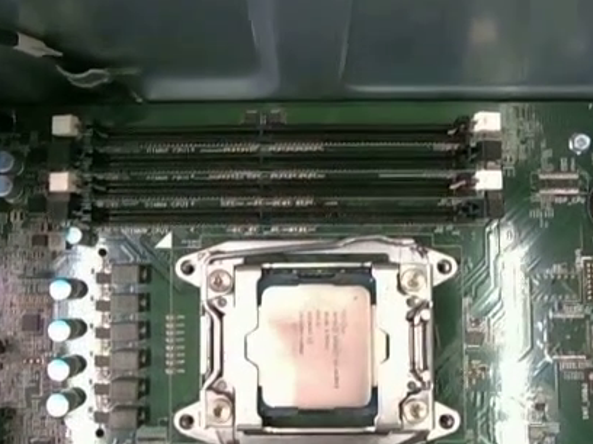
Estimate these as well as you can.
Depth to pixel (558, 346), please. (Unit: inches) 8.2 inches.
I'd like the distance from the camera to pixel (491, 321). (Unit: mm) 209 millimeters.
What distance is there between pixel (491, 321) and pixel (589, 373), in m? 0.040 meters.
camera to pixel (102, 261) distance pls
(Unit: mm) 213 millimeters.
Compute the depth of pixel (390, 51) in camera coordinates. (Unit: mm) 184 millimeters.
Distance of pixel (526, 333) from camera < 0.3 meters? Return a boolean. True
